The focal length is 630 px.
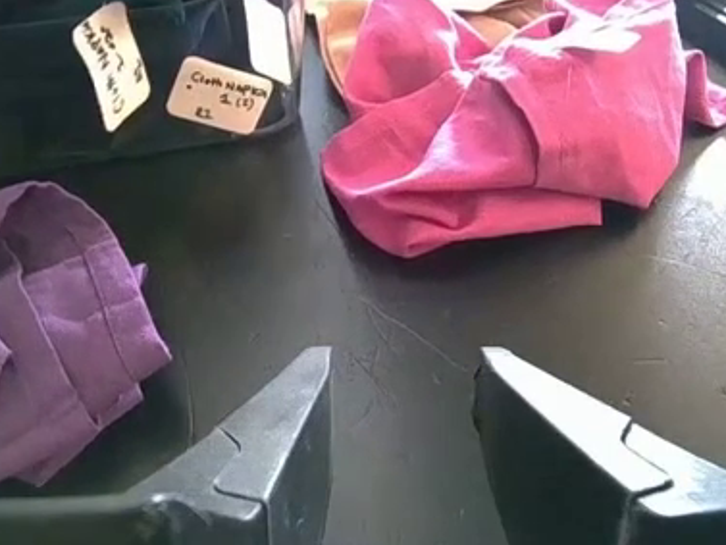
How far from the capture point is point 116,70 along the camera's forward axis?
27.3 centimetres

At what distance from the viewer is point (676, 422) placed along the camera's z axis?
0.234m

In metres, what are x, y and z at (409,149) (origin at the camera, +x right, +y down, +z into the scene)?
(0.022, -0.060, 0.304)

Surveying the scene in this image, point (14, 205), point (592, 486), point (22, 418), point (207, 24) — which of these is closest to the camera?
point (592, 486)

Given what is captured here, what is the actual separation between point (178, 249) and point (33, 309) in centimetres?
8.1

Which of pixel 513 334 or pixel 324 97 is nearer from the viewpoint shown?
pixel 513 334

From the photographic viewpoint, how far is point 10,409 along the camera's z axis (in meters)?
0.201

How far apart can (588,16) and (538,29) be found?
0.026 meters

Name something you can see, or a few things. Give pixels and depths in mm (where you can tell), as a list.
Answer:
- paper tag (220, 93): 321 mm
- clear bin (16, 118)
- magenta towel (534, 101): 271 mm

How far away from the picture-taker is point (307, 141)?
35.1cm

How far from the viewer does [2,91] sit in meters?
0.285

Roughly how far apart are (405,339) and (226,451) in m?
0.192

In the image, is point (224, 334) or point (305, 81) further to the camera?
point (305, 81)

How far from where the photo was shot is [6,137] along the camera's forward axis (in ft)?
0.997

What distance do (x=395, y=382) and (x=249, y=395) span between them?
0.185ft

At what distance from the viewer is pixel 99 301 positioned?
22.7 cm

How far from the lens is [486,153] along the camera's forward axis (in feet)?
0.903

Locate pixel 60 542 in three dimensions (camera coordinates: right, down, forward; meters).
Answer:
(-0.017, 0.015, 0.034)
